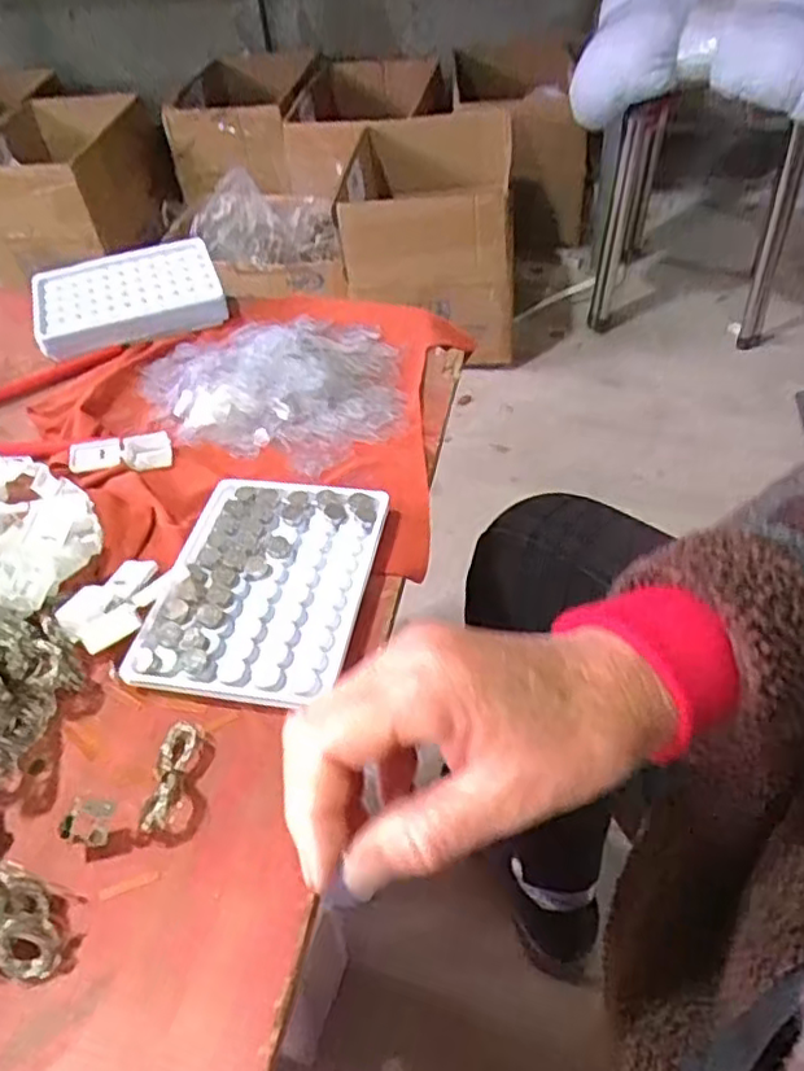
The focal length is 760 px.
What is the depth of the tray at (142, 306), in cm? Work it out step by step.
Opposite edges: (32, 321), (219, 279)
Actual size ≈ 14.4 cm
Size in the image = √((219 - 32)² + (321 - 279)²) = 192 px
Distance from the camera = focal length · actual size / size in the image = 760 · 14.4 / 192 = 57.0 cm
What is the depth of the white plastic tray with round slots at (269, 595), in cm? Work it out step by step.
Opposite edges: (293, 482), (229, 702)
Actual size ≈ 11.0 cm
Size in the image = √((293 - 229)² + (702 - 482)²) = 229 px
Distance from the camera = focal length · actual size / size in the image = 760 · 11.0 / 229 = 36.5 cm
